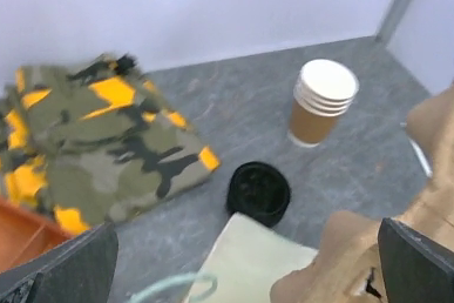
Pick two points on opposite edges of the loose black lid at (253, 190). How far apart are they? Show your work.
Actual size ≈ 9.0 cm
Edge pixels: (229, 182), (289, 202)
Size in the image = √((289 - 229)² + (202 - 182)²) = 63 px
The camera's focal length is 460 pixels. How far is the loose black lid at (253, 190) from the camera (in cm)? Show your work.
Distance = focal length × actual size / size in the image = 460 × 9.0 / 63 = 65.7 cm
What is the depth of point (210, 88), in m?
0.834
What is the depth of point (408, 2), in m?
1.024
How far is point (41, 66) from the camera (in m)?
0.689
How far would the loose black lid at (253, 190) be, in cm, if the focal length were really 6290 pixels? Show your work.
Distance = focal length × actual size / size in the image = 6290 × 9.0 / 63 = 898.6 cm
